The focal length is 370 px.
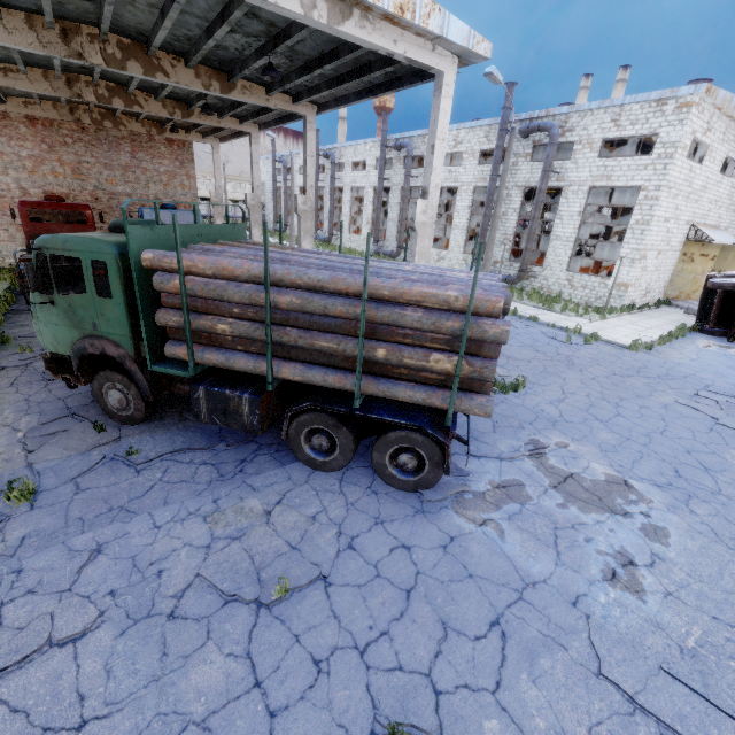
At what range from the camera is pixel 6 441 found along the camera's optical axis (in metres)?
6.91

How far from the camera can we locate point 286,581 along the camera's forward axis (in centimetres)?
452

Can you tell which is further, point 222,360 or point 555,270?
point 555,270

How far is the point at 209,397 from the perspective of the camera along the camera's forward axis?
21.4ft

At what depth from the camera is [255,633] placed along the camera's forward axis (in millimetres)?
4176

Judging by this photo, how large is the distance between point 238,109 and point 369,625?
18086 millimetres

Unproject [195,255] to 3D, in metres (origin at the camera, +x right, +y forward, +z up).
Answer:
(-2.65, 5.68, 1.73)

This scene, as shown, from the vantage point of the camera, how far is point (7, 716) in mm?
3369

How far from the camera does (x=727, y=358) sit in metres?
15.3

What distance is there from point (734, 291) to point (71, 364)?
2612 centimetres

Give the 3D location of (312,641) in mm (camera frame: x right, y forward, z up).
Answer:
(-615, 4145, -3089)

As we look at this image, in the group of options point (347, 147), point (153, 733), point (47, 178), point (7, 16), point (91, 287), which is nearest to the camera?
point (153, 733)

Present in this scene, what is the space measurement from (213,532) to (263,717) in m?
2.46

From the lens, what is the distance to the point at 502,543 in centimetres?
561

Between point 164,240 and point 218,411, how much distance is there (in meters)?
3.11

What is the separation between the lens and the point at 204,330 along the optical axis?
602 centimetres

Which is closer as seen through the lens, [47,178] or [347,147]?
[47,178]

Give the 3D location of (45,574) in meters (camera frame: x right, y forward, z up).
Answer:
(-4.01, 4.57, -2.58)

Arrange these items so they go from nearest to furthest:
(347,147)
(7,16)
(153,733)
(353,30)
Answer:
(153,733)
(353,30)
(7,16)
(347,147)

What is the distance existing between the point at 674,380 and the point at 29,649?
54.5 feet

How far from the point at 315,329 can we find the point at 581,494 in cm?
571

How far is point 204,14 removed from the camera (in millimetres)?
8508
